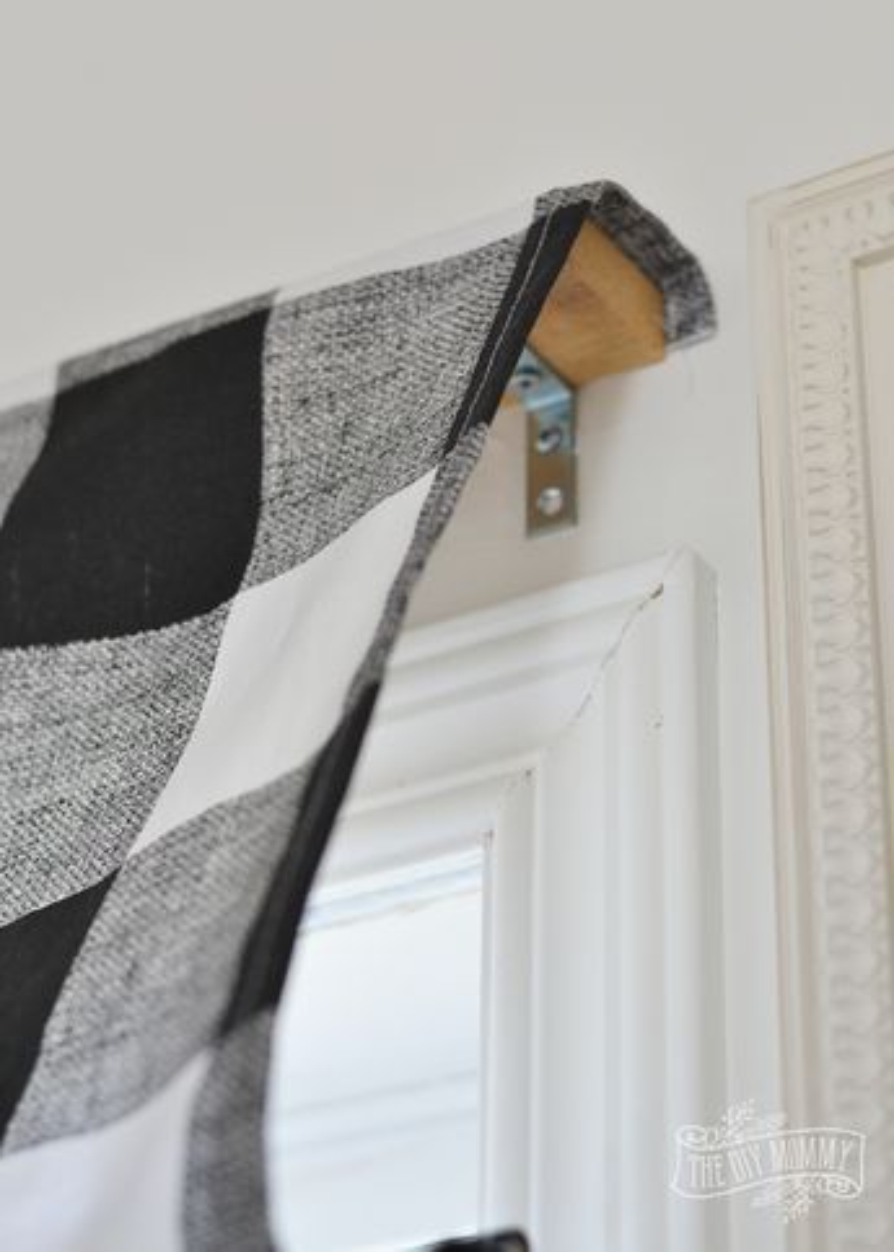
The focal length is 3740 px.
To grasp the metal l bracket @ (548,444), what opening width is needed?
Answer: 1.3 centimeters.
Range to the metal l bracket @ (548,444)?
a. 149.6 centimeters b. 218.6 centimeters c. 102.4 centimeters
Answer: c
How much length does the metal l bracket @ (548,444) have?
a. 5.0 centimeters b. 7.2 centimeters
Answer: a
